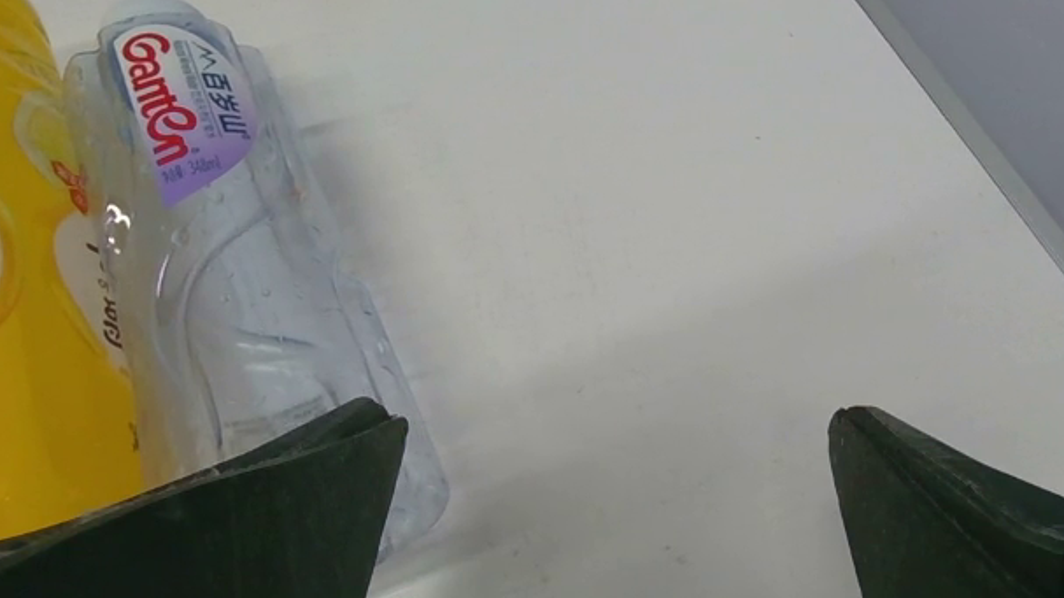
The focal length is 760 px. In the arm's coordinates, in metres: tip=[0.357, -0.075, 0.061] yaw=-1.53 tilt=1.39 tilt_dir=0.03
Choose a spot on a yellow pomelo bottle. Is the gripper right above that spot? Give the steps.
Yellow pomelo bottle: at (9, 386)
Where the gripper would land: (605, 507)
Gap right in the picture ~ -0.125 m
Gap up in the picture ~ 0.008 m
Picture right, in the arm's axes = (cos(yaw), sin(yaw)) = (cos(-1.53), sin(-1.53)) = (0.041, -0.999)
Picture up, in the arm's axes = (-sin(yaw), cos(yaw)) = (0.999, 0.041)
Move = gap right * picture right + gap up * picture up = -0.125 * (0.041, -0.999) + 0.008 * (0.999, 0.041) = (0.003, 0.125) m
Goal = tip + move = (0.357, -0.075) + (0.003, 0.125) = (0.360, 0.050) m
Distance to move = sqrt(0.003**2 + 0.125**2) = 0.125 m
Lined up (within 0.02 m)? 0.125 >= 0.02, so no
